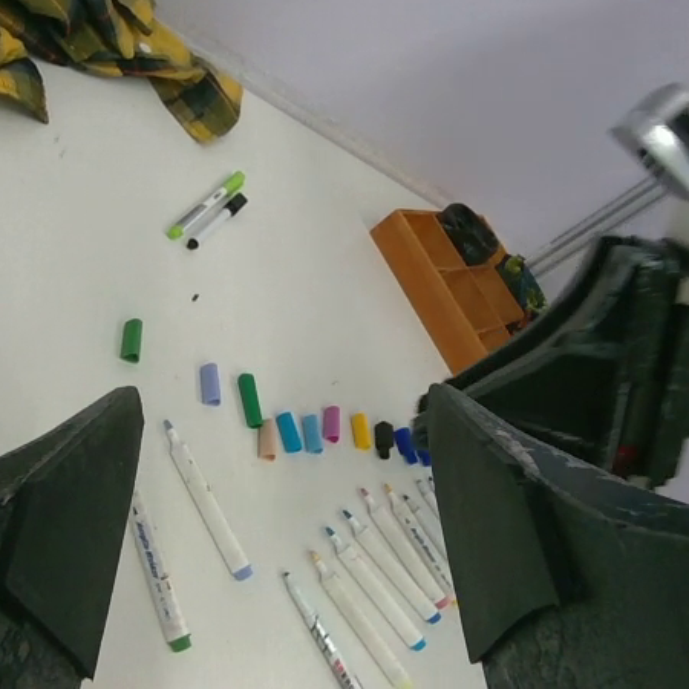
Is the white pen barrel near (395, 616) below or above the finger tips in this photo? below
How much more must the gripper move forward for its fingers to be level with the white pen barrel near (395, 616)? 1.1 in
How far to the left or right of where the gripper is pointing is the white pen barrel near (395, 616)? 3.1 in right
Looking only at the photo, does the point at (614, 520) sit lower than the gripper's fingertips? yes
